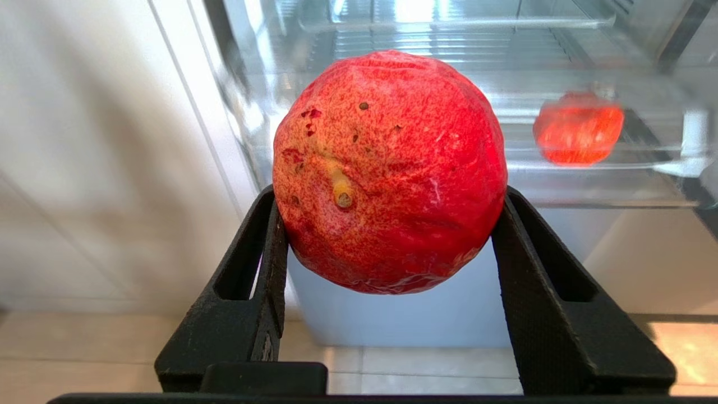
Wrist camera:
Input: Who is nearer to the camera, the spot at pixel x=44, y=340 or the spot at pixel x=155, y=67?
Output: The spot at pixel x=155, y=67
Input: Who is nearer to the camera, the spot at pixel x=477, y=379 or the spot at pixel x=41, y=159?
Output: The spot at pixel x=41, y=159
Input: At what distance from the camera does the spot at pixel x=395, y=362 appear?
Output: Approx. 1.079 metres
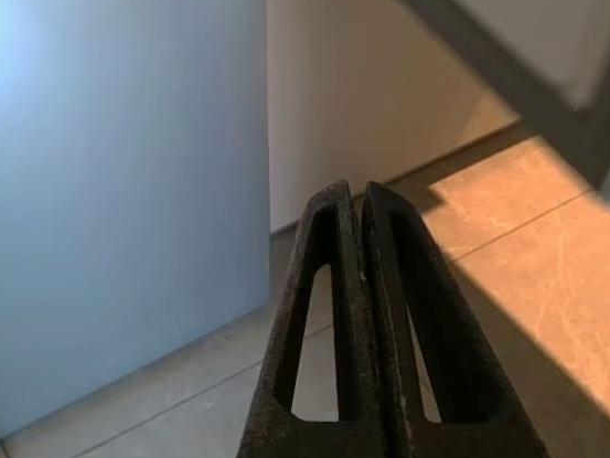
Input: Who is nearer to the camera, the spot at pixel x=512, y=247 or the spot at pixel x=118, y=308?
Output: The spot at pixel x=118, y=308
Input: Who is nearer to the camera, the spot at pixel x=350, y=41 or the spot at pixel x=247, y=319?
Output: The spot at pixel x=350, y=41
Input: At what distance from the camera does the spot at pixel x=220, y=340 appear?
Output: Approx. 1.195 metres
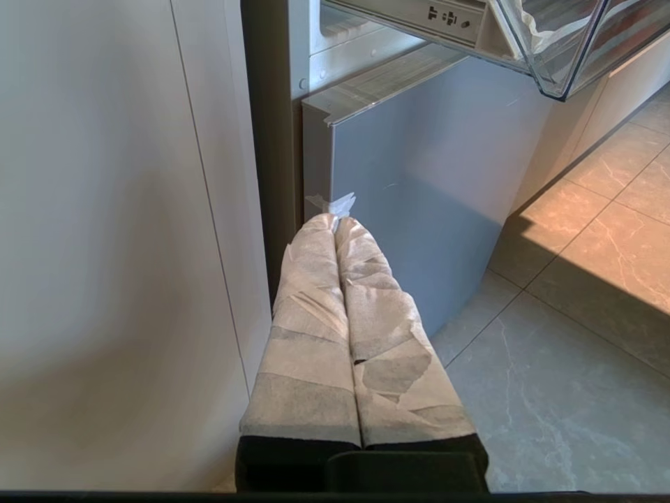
Input: Who is nearer to the camera, the spot at pixel x=449, y=38 or the spot at pixel x=618, y=358?
Output: The spot at pixel x=449, y=38
Input: Who is nearer to the camera, the spot at pixel x=478, y=307 or the pale cabinet door @ x=21, y=208?
Output: The pale cabinet door @ x=21, y=208
Input: At what distance from the camera does the spot at pixel x=500, y=19 appear?
Output: Approx. 0.374 metres
